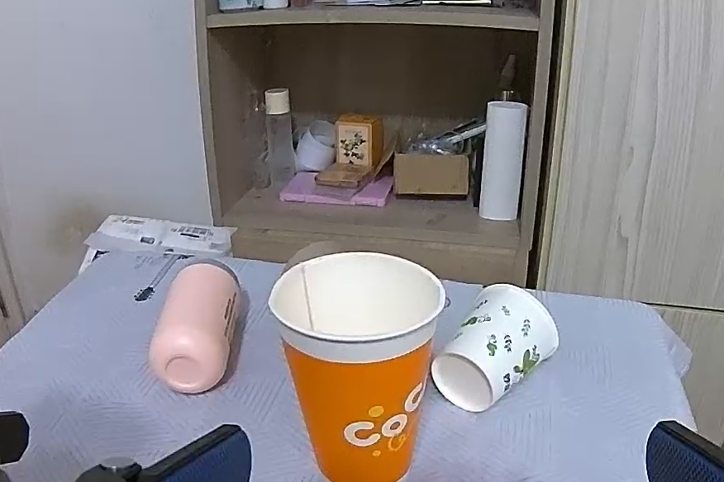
Can you tell me whether the orange paper cup near 364,378 or the white floral paper cup near 495,346 is closer to the camera? Reply in plain English. The orange paper cup, I think.
Tell me how far into the scene the pink cup near 198,329 sits, measured from the camera. [millimeters] Reply in plain English. Around 423mm.
Judging by the image, how wide do you think the white floral paper cup near 495,346 is in millimeters? Reply in plain English. I'd estimate 61mm.
Quick question, how long is the white floral paper cup near 495,346 in millimeters? Reply in plain English. I'd say 101mm.
